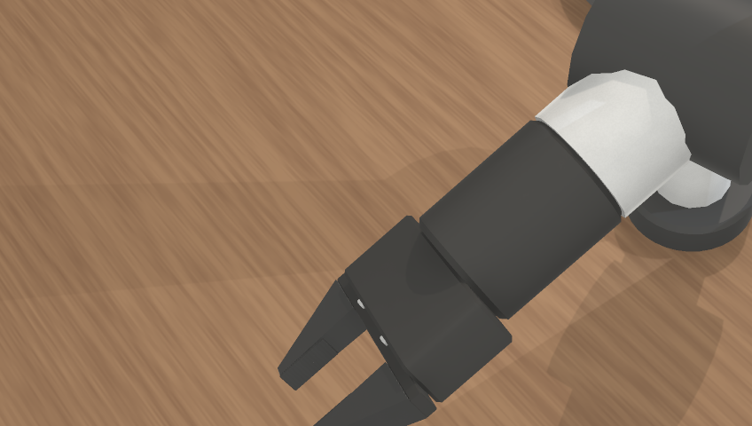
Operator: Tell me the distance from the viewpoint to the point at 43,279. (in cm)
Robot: Depth: 100.5 centimeters.
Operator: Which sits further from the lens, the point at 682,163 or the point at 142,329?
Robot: the point at 142,329
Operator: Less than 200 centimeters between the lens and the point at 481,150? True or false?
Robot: true
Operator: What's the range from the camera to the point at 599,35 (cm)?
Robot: Roughly 50.2 centimeters from the viewpoint.
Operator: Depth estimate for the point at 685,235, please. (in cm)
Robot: 90.0 centimeters or so.
